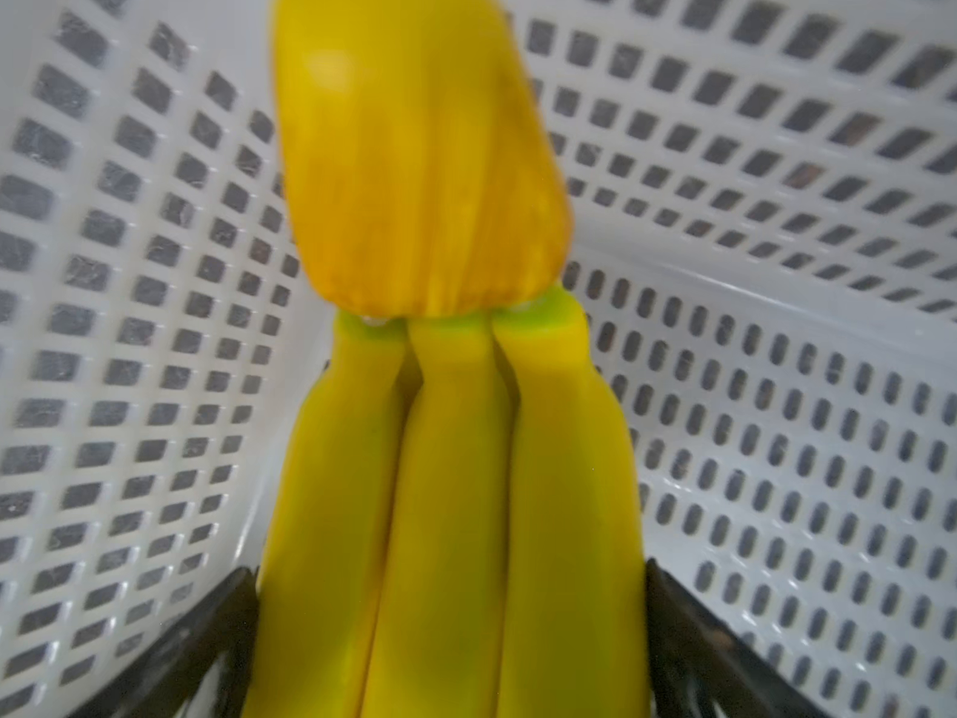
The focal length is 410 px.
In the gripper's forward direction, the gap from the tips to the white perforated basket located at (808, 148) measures 4.2cm.
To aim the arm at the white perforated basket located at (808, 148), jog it 8.0cm right and 8.6cm up.
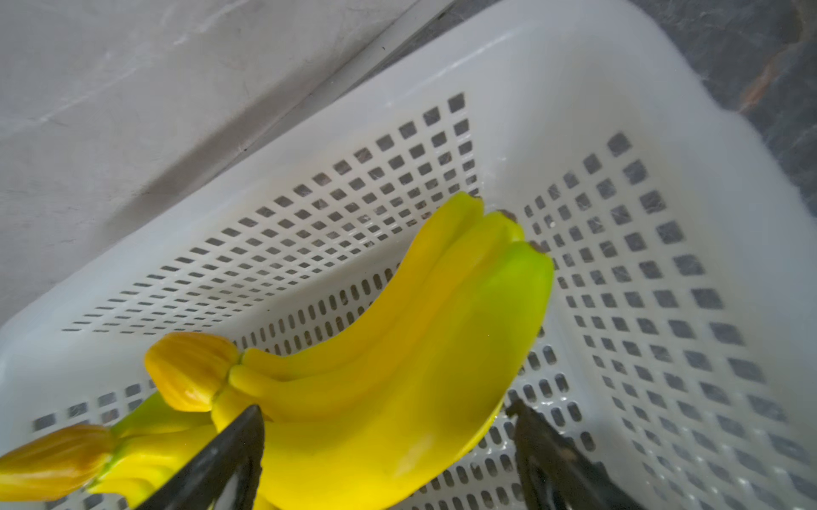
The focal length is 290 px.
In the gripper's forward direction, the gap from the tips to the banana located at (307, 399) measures 2.7cm.
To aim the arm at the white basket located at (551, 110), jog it 6.1cm right and 8.5cm up.
